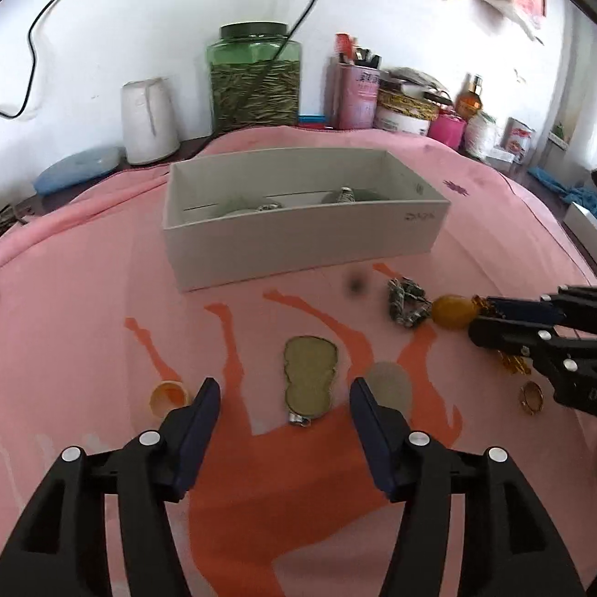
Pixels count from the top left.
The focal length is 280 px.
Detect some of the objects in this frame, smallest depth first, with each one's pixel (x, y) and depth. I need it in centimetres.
1. orange ring: [169, 395], 12.3 cm
2. white cardboard box: [204, 250], 14.3 cm
3. silver chain: [409, 306], 15.2 cm
4. white plastic cup: [150, 133], 26.6 cm
5. blue plastic lid: [86, 166], 27.3 cm
6. pink pen holder: [360, 85], 29.4 cm
7. pink jar: [448, 129], 35.7 cm

